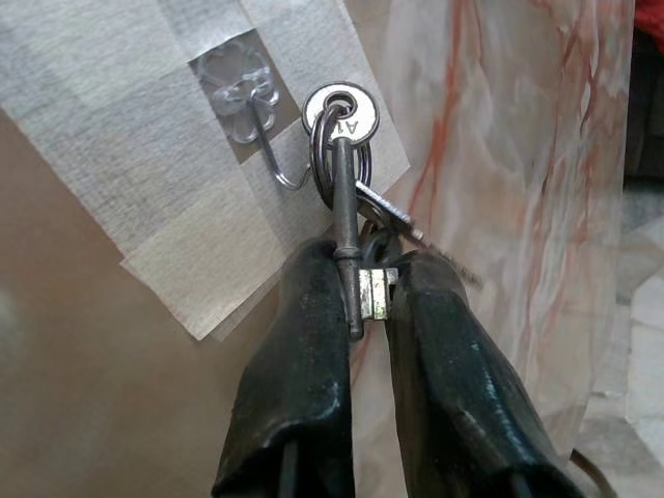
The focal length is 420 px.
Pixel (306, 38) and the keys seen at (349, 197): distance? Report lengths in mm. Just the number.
52

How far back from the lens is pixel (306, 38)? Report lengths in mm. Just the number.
120

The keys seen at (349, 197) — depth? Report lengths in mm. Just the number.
105

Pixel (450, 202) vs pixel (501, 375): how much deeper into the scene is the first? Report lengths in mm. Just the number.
150

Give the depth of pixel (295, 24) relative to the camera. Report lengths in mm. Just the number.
116

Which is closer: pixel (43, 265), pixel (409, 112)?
pixel (43, 265)

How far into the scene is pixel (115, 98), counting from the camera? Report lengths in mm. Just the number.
87

